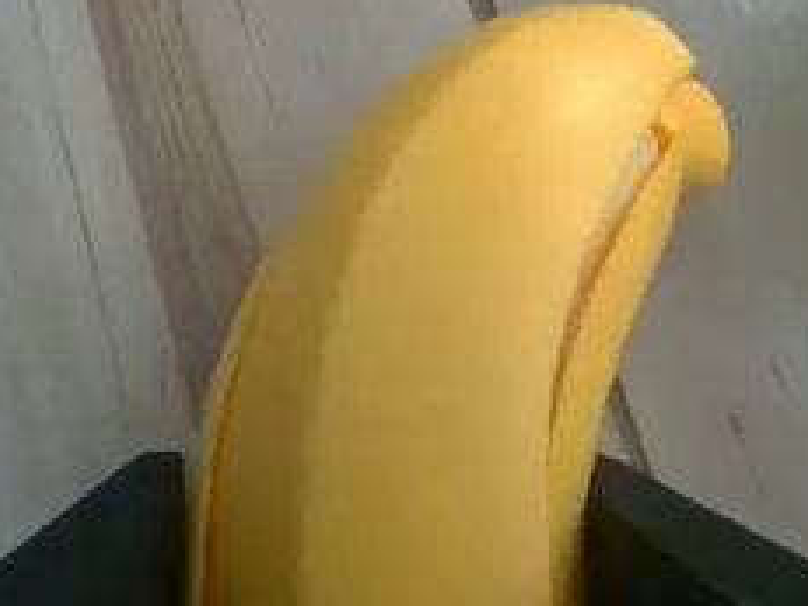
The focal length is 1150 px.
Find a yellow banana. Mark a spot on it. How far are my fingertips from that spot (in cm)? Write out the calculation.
Where the fingertips would meet: pixel (401, 503), depth ≈ 10.9 cm
Yellow banana: pixel (442, 306), depth ≈ 9.3 cm
Ahead = object depth − fingertip depth = 9.3 − 10.9 = -1.6 cm
Right of the fingertips ≈ 0.2 cm
Down from the fingertips ≈ -1.9 cm
Distance = √(ahead² + right² + down²) = √((-1.6)² + 0.2² + (-1.9)²) = 2.5 cm
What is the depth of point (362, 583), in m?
0.09
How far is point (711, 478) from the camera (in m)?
0.12
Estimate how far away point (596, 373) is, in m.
0.10
